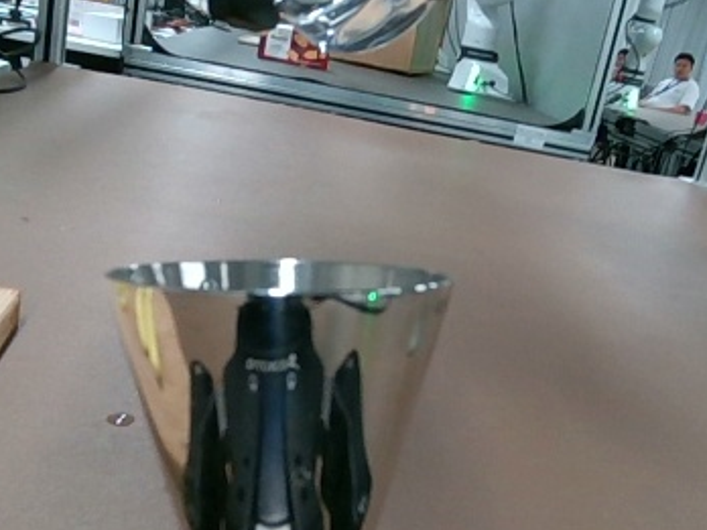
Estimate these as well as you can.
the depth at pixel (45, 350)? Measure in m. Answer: 0.348 m
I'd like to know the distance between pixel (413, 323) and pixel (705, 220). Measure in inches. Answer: 42.1 in
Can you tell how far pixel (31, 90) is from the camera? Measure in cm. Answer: 99.7 cm
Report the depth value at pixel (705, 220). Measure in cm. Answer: 107.1 cm
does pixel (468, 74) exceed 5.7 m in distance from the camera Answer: no
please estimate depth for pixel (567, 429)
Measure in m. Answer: 0.377 m
